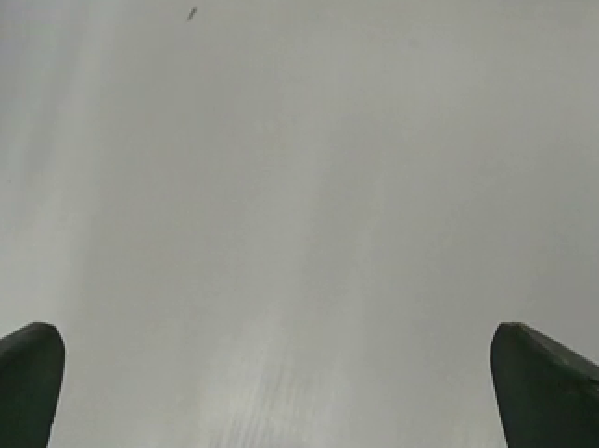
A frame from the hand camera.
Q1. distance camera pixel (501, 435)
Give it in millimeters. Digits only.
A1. 322

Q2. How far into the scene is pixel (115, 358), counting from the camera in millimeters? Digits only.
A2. 431

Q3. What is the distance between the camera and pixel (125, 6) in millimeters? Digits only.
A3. 506

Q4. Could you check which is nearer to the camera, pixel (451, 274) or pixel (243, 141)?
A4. pixel (451, 274)

